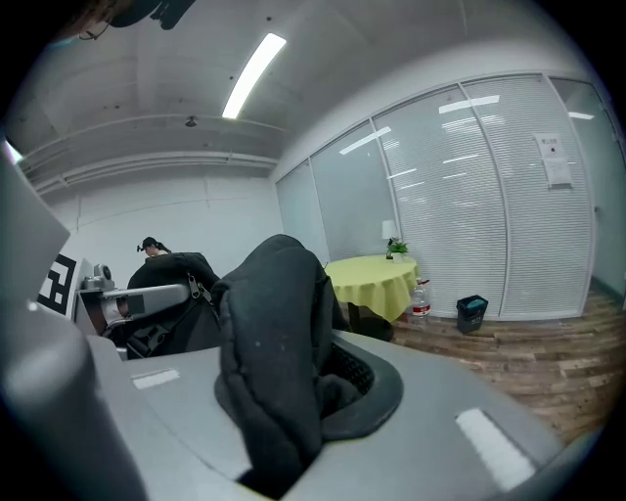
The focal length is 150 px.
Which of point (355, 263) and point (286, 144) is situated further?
point (286, 144)

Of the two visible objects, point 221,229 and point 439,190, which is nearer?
point 439,190

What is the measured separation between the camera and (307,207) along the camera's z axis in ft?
8.14

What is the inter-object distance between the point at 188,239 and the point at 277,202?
1.92 metres

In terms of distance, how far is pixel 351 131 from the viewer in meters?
1.63

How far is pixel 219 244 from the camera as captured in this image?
8.016 feet

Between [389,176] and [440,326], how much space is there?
173.2cm

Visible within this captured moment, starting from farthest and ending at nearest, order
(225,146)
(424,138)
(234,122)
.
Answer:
(225,146) → (234,122) → (424,138)

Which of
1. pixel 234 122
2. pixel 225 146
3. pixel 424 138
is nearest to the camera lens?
pixel 424 138

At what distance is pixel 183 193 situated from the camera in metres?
2.08

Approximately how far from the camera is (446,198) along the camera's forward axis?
1.11 m

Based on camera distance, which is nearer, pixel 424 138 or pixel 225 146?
pixel 424 138

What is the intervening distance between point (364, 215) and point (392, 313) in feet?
4.14

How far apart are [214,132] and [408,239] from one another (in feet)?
12.40

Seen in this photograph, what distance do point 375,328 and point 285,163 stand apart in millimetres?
3126

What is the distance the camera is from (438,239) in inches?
48.99

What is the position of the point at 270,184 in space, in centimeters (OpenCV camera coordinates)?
(-98.5, -151.6, 313.6)

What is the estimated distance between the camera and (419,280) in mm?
1311

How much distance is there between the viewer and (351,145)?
66.41 inches

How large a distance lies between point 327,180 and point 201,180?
238.2cm

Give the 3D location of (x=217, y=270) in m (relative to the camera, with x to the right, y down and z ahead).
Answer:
(-1.729, 0.357, 2.381)

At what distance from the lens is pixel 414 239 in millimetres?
1429

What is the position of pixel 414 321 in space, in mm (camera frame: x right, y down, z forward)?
(1103, 775, 1347)
